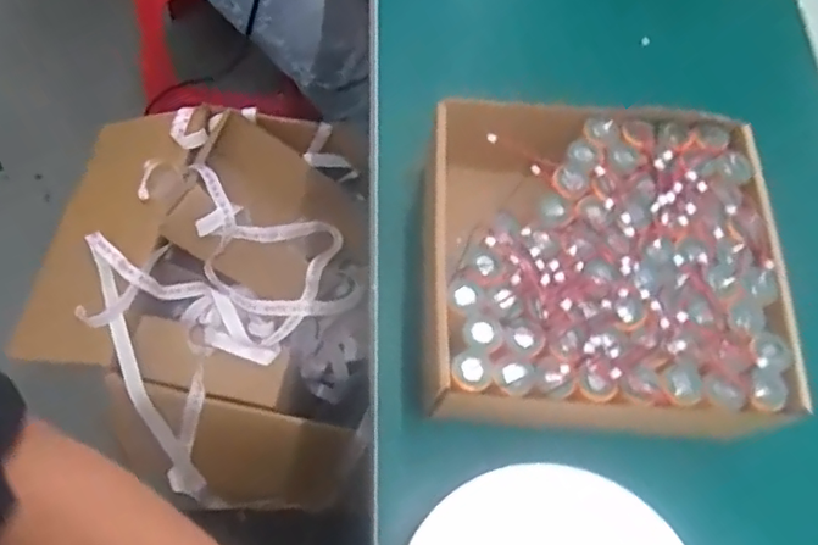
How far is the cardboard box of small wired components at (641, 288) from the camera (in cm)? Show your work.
Edges: (425, 271), (787, 274)
True size ≈ 21.6 cm
Apparent size = √((787 − 425)² + (274 − 271)²) = 362 px
Focal length ≈ 690 px
Distance = focal length × true size / apparent size = 690 × 21.6 / 362 = 41.2 cm
